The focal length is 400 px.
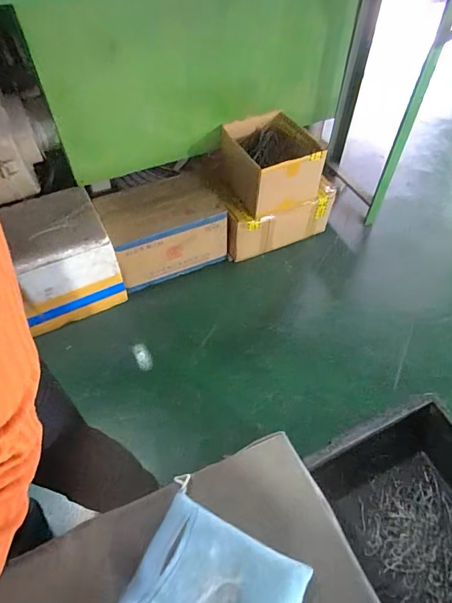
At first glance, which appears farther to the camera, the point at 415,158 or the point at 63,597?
the point at 415,158

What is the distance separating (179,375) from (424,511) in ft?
2.86

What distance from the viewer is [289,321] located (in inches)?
61.16

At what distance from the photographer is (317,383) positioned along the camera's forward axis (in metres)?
1.32

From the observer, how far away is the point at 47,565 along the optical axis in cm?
42.6

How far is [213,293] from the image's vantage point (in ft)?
5.39

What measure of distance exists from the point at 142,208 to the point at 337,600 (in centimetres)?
128.7

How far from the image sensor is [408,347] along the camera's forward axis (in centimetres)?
141.4

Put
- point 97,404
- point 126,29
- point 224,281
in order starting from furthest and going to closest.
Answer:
1. point 224,281
2. point 97,404
3. point 126,29

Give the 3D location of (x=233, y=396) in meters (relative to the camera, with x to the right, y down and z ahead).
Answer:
(0.025, 0.311, 1.295)

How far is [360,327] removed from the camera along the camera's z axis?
4.905ft

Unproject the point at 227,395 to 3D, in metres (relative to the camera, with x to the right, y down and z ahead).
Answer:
(0.005, 0.308, 1.299)

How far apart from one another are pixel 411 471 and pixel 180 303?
3.572 feet

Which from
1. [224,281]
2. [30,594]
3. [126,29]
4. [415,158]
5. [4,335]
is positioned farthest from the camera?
[415,158]

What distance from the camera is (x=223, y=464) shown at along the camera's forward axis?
19.86 inches

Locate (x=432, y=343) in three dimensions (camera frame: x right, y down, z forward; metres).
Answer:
(0.746, 0.154, 1.434)

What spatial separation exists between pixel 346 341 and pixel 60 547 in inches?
47.08

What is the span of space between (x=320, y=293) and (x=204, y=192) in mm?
615

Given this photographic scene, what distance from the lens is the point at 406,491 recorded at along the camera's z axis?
62.6 centimetres

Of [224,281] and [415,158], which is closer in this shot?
[224,281]

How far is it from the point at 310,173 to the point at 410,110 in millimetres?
448

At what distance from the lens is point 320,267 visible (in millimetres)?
1664

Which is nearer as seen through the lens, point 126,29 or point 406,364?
point 126,29
